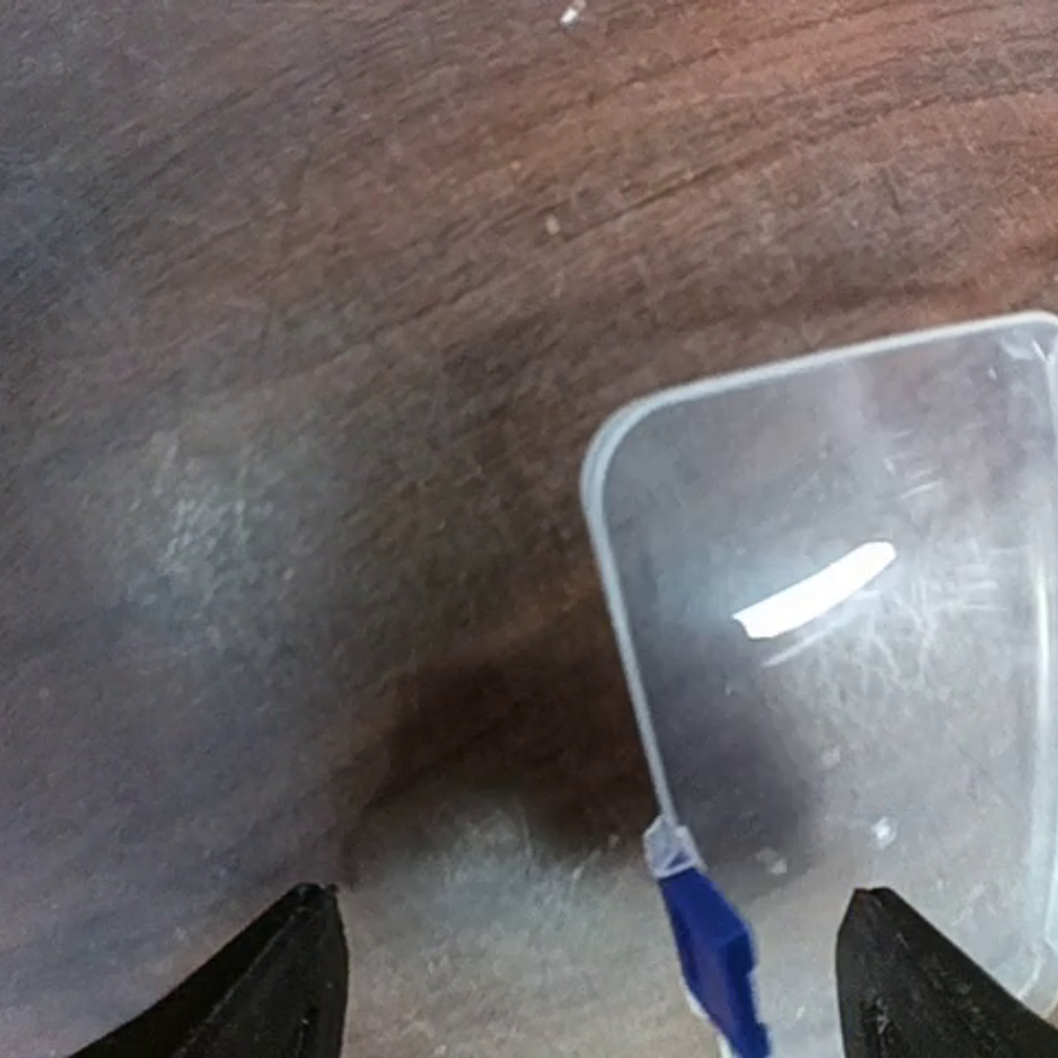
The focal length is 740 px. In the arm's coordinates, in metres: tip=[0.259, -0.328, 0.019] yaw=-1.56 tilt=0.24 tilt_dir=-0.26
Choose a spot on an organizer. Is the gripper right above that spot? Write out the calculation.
Organizer: pixel (935, 578)
Going straight down, the gripper lands at: (589, 889)
Error right in the image ≈ 0.048 m
Error up in the image ≈ 0.047 m
Image right, in the arm's axes = (cos(yaw), sin(yaw)) = (cos(-1.56), sin(-1.56)) = (0.011, -1.000)
Image up, in the arm's axes = (-sin(yaw), cos(yaw)) = (1.000, 0.011)
Move = error right × image right + error up × image up = 0.048 × (0.011, -1.000) + 0.047 × (1.000, 0.011) = (0.048, -0.047) m
Goal = tip + move = (0.259, -0.328) + (0.048, -0.047) = (0.307, -0.375) m
Distance to move = √(0.048² + (-0.047)²) = 0.067 m
Lined up (within 0.02 m)? 0.067 ≥ 0.02, so no
